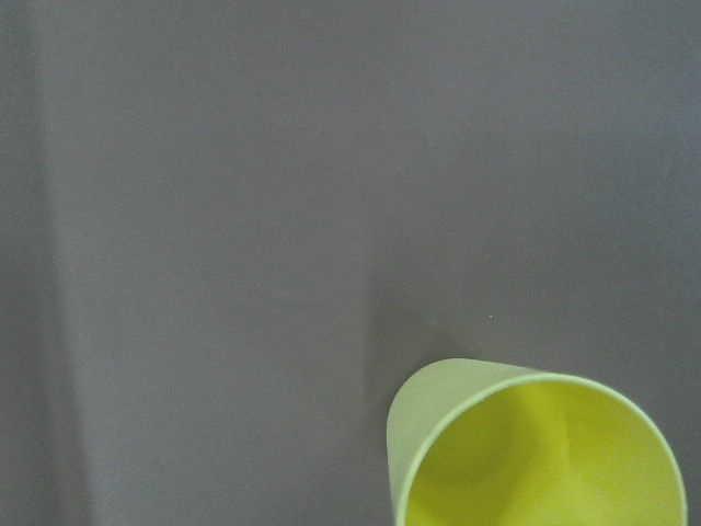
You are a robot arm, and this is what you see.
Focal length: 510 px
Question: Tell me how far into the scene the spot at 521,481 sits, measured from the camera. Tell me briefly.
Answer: 19.1 cm or so.

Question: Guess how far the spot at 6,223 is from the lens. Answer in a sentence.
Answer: The spot at 6,223 sits about 19.6 cm away.

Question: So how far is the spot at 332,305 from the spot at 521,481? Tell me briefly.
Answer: roughly 9.8 cm

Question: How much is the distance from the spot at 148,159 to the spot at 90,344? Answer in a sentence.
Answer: The distance is about 7.6 cm.

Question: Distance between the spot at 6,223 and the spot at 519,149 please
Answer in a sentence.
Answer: My estimate is 20.7 cm.

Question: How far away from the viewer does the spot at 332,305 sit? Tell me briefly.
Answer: Maybe 20.6 cm.

